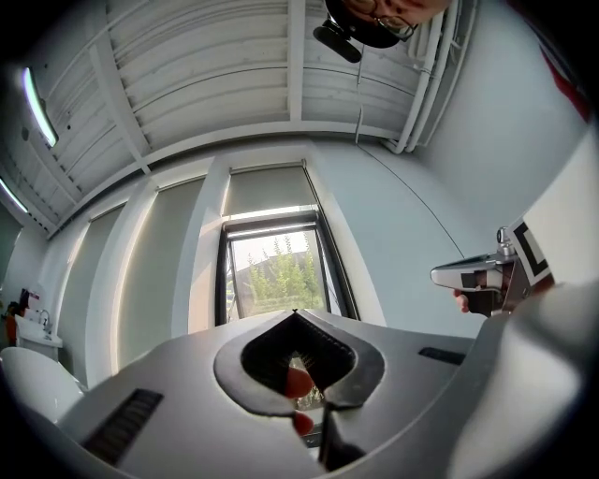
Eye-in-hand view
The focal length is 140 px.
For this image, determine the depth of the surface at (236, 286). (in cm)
Close to 96.1 centimetres.
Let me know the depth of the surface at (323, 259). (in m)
Looks like 1.047 metres.
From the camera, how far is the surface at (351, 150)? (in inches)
About 46.6 inches.
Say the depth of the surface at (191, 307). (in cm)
It's about 45.4 centimetres away.
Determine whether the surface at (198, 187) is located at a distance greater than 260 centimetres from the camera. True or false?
False
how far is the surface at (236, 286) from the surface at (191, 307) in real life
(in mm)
Looks like 513 millimetres.
